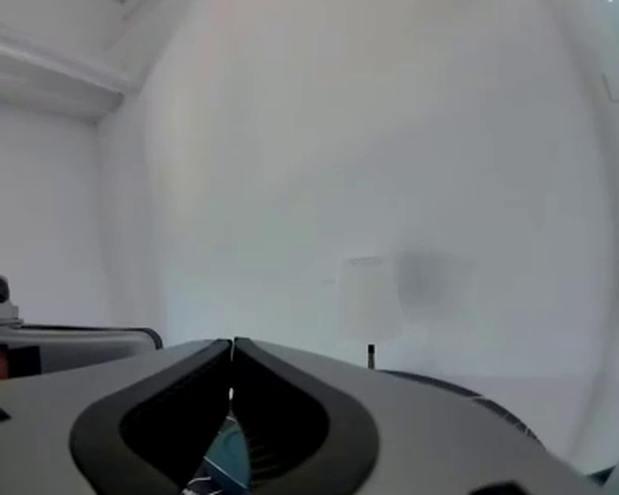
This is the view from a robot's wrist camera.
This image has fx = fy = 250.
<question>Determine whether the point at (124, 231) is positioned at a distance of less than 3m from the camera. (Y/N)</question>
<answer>Y.</answer>
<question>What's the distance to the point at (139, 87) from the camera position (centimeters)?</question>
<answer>94.3cm.</answer>
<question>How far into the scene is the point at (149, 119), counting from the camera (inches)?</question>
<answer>37.2in.</answer>
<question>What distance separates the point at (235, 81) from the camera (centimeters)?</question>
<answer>79.6cm.</answer>
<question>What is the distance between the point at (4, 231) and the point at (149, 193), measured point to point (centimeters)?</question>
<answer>77.5cm.</answer>
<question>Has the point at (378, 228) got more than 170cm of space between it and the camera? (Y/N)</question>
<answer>N.</answer>
